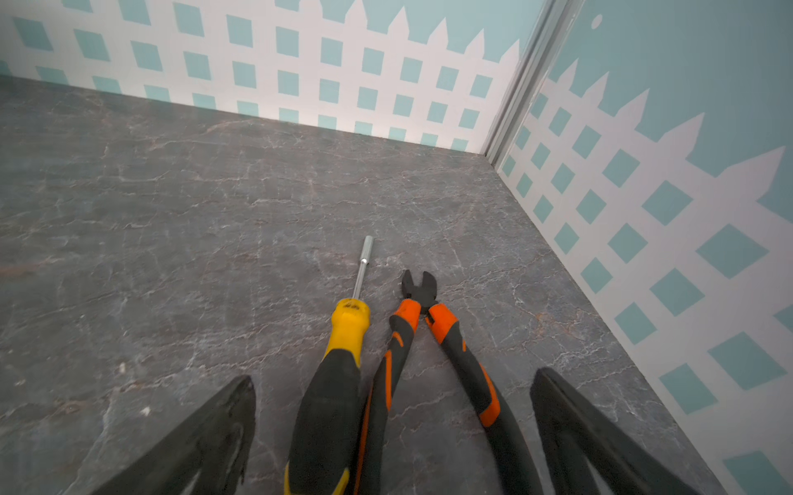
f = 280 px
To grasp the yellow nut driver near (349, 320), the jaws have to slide left.
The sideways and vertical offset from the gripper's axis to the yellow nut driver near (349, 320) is 2.8 cm to the left and 3.7 cm down.
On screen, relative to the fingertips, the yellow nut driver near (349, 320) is higher.
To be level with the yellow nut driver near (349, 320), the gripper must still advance 7.7 cm.
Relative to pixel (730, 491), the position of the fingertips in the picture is higher.
